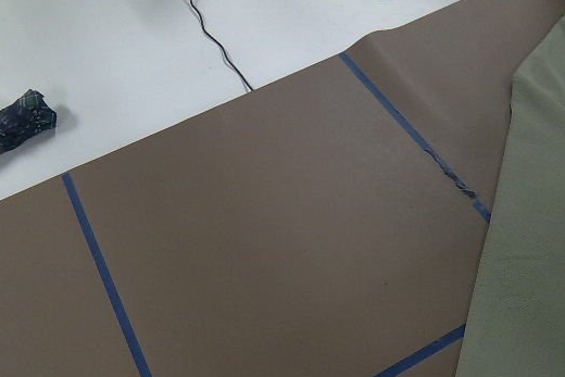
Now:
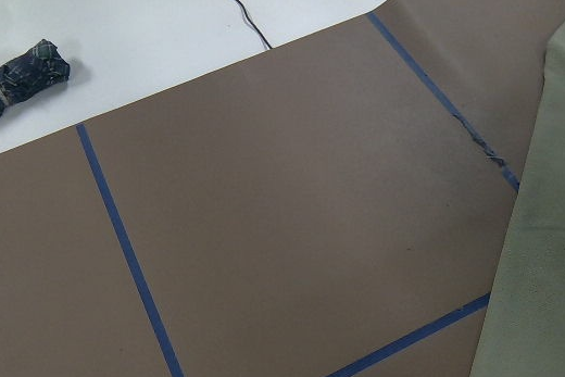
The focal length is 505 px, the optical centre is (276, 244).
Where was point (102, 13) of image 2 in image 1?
[87, 60]
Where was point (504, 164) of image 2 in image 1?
[475, 196]
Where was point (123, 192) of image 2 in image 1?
[108, 239]
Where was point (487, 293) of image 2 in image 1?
[462, 325]
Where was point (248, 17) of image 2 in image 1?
[228, 60]
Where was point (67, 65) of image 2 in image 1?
[54, 113]
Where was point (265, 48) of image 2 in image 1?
[246, 90]
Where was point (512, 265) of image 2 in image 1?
[486, 296]
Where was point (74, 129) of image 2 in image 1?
[61, 179]
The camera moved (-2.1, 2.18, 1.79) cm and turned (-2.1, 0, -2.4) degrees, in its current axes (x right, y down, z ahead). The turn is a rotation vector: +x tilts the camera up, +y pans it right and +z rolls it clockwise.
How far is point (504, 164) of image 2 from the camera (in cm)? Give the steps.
In image 1: (475, 196)
Lens distortion: small
Corrected for the turn = (475, 196) rotated by (2.1, 0, 2.4) degrees = (478, 186)
Parallax in x = 478 - 504 = -26 px
Pixels from centre = 478 - 276 = 202 px
Depth = (focal length * move right - pixels from centre * move ahead) / parallax = (505 * (-2.1) - 202 * 1.79) / (-26) = (-1060.5 - 361.58) / (-26) = -1422.08 / (-26) = 54.7 cm
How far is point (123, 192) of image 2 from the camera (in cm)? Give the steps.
In image 1: (108, 239)
Lens distortion: small
Corrected for the turn = (108, 239) rotated by (2.1, 0, 2.4) degrees = (109, 213)
Parallax in y = 213 - 192 = 21 px
Pixels from centre = 213 - 244 = -31 px
Depth = (focal length * move down - pixels from centre * move ahead) / parallax = (505 * 2.18 - (-31) * 1.79) / 21 = (1100.9 - (-55.49)) / 21 = 1156.39 / 21 = 55.1 cm
